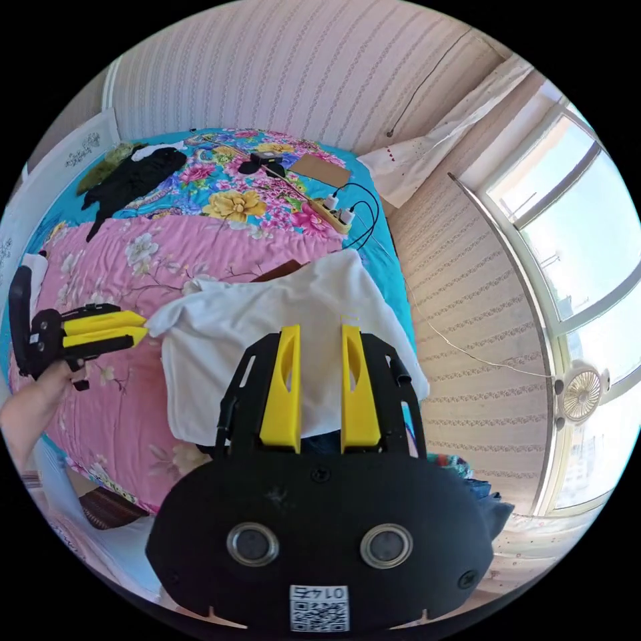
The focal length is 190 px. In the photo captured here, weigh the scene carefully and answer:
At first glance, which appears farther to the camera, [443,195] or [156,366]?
[443,195]

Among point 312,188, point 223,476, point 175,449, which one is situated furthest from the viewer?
point 312,188

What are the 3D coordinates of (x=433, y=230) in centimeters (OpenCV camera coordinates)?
(72.3, -61.6, 98.9)

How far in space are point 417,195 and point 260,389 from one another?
64.96 inches

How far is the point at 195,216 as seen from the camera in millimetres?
486

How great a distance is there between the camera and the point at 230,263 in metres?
0.468

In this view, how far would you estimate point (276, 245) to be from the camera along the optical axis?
1.802 ft

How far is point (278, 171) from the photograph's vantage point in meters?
0.697

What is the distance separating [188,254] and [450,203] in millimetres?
1374

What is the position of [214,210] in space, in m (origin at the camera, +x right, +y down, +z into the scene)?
(-0.376, -0.406, 0.521)

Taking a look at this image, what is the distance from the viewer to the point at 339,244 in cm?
63.9

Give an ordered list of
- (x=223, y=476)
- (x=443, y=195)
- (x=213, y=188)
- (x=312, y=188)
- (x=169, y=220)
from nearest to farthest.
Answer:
(x=223, y=476) < (x=169, y=220) < (x=213, y=188) < (x=312, y=188) < (x=443, y=195)

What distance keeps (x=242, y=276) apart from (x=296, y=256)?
0.184m

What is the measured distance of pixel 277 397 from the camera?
0.237ft

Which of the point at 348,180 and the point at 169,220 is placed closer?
the point at 169,220

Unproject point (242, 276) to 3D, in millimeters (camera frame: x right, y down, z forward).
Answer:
(-208, -133, 462)

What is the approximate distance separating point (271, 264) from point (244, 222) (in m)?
0.212

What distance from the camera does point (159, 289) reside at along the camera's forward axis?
37.2cm

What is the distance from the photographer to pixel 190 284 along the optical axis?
403 millimetres

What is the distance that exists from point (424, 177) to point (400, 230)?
48.0 centimetres

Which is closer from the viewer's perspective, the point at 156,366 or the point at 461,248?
the point at 156,366

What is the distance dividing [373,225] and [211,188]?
701mm

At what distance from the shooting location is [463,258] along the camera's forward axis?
0.780 meters
